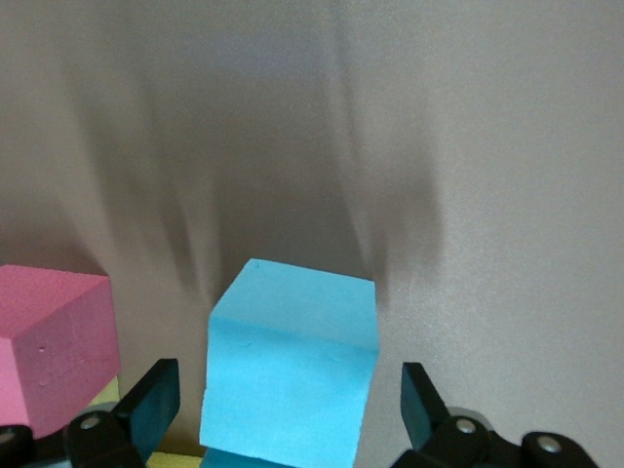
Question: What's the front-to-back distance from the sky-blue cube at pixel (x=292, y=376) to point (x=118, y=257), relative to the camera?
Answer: roughly 0.064 m

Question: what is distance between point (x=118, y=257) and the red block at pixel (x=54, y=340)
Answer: roughly 0.047 m

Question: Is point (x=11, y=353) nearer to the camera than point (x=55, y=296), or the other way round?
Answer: point (x=11, y=353)

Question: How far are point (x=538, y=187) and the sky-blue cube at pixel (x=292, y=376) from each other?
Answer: roughly 0.128 m

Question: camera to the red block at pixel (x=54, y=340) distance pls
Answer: roughly 0.164 m

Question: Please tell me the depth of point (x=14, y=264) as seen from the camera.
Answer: roughly 0.202 m

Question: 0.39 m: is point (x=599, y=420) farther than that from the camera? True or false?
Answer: false

